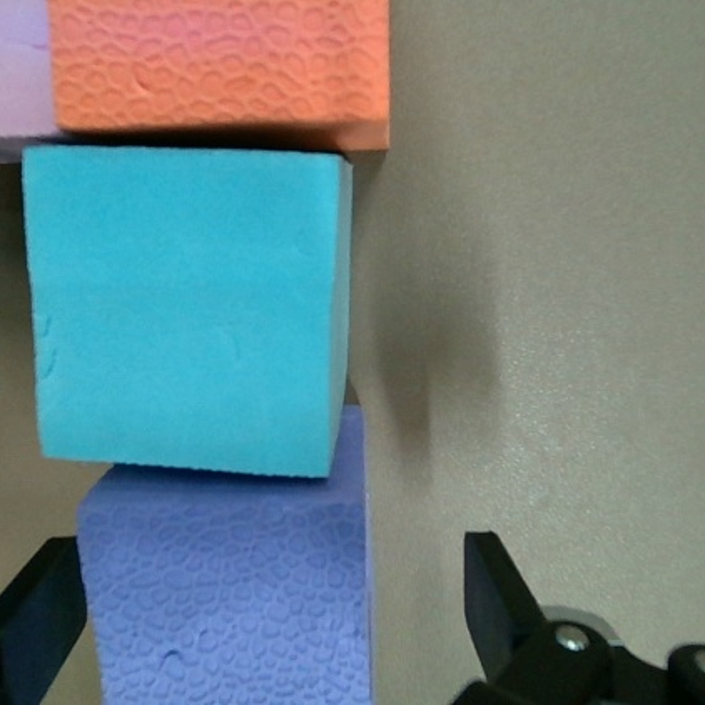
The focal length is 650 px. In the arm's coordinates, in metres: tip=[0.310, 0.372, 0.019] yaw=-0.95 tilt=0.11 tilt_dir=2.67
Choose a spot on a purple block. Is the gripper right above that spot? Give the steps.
Purple block: pixel (226, 580)
Where the gripper would land: (275, 542)
Error right in the image ≈ -0.003 m
Error up in the image ≈ 0.012 m, ignoring height (the point only appears below the landing spot because of the viewpoint)
Image right, in the arm's axes = (cos(yaw), sin(yaw)) = (cos(-0.95), sin(-0.95)) = (0.582, -0.813)
Image up, in the arm's axes = (-sin(yaw), cos(yaw)) = (0.813, 0.582)
Move = error right × image right + error up × image up = -0.003 × (0.582, -0.813) + 0.012 × (0.813, 0.582) = (0.008, 0.009) m
Goal = tip + move = (0.310, 0.372) + (0.008, 0.009) = (0.318, 0.381) m
Length of the move = √(0.008² + 0.009²) = 0.012 m
Lined up (within 0.02 m)? 0.012 < 0.02, so yes
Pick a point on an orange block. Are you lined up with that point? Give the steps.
Orange block: pixel (207, 19)
Where the gripper would land: (275, 542)
Error right in the image ≈ -0.003 m
Error up in the image ≈ 0.115 m
Image right, in the arm's axes = (cos(yaw), sin(yaw)) = (cos(-0.95), sin(-0.95)) = (0.582, -0.813)
Image up, in the arm's axes = (-sin(yaw), cos(yaw)) = (0.813, 0.582)
Move = error right × image right + error up × image up = -0.003 × (0.582, -0.813) + 0.115 × (0.813, 0.582) = (0.092, 0.069) m
Goal = tip + move = (0.310, 0.372) + (0.092, 0.069) = (0.402, 0.441) m
Length of the move = √(0.092² + 0.069²) = 0.115 m
Lined up (within 0.02 m)? 0.115 ≥ 0.02, so no
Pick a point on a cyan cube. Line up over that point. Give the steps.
Cyan cube: pixel (189, 271)
Where the gripper would land: (275, 542)
Error right in the image ≈ -0.008 m
Error up in the image ≈ 0.073 m
Image right, in the arm's axes = (cos(yaw), sin(yaw)) = (cos(-0.95), sin(-0.95)) = (0.582, -0.813)
Image up, in the arm's axes = (-sin(yaw), cos(yaw)) = (0.813, 0.582)
Move = error right × image right + error up × image up = -0.008 × (0.582, -0.813) + 0.073 × (0.813, 0.582) = (0.055, 0.049) m
Goal = tip + move = (0.310, 0.372) + (0.055, 0.049) = (0.365, 0.421) m
Length of the move = √(0.055² + 0.049²) = 0.074 m
Lined up before the move (within 0.02 m)? 0.074 ≥ 0.02, so no
